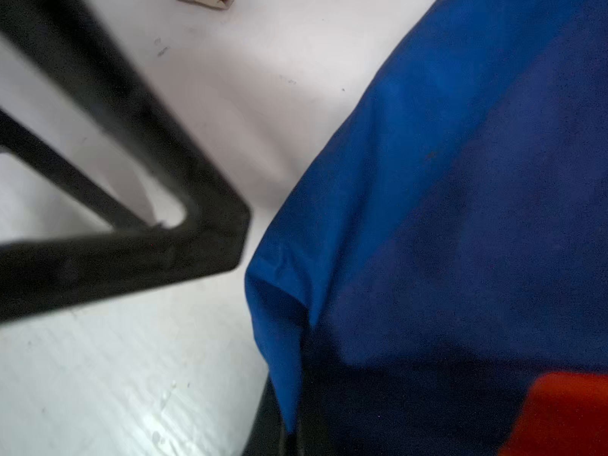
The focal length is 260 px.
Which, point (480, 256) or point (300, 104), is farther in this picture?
point (300, 104)

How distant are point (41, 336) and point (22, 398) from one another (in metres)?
0.022

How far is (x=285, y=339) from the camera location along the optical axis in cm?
9.1

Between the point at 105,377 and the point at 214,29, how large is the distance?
19.2 cm

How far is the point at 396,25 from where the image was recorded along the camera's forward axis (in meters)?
0.163

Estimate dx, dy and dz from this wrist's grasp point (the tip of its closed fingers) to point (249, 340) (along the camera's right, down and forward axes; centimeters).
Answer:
(-1.7, -0.5, 1.2)

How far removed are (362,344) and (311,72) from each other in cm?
13.9

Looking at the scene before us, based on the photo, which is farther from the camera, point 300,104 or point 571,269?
point 300,104

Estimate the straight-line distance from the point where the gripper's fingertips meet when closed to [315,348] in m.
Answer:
0.014

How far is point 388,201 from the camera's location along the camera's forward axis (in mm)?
116

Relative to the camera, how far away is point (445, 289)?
108 millimetres

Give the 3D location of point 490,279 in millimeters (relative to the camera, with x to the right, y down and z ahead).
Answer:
(75, 20, 108)

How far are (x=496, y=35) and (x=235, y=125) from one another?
13.9cm

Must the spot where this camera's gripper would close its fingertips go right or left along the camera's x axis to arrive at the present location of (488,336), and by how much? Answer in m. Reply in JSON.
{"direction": "right", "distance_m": 0.077}

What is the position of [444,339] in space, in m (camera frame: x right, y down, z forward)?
(0.055, 0.041, 0.104)

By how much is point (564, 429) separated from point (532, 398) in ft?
0.038

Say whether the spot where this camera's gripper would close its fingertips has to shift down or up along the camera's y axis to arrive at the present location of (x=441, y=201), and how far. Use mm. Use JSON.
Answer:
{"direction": "up", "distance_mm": 60}

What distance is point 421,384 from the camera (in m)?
0.101

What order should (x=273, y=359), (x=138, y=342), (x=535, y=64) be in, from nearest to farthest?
(x=273, y=359), (x=138, y=342), (x=535, y=64)

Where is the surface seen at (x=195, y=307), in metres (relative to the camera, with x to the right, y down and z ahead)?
(-0.048, 0.033, 0.110)

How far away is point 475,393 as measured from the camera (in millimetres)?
99

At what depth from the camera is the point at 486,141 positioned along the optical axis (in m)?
0.125

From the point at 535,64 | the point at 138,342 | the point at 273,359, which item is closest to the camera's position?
the point at 273,359

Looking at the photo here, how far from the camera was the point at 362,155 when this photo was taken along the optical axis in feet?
0.368

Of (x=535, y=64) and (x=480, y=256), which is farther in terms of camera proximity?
(x=535, y=64)

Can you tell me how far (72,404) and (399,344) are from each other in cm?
13.3

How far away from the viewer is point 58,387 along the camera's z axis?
0.327 feet
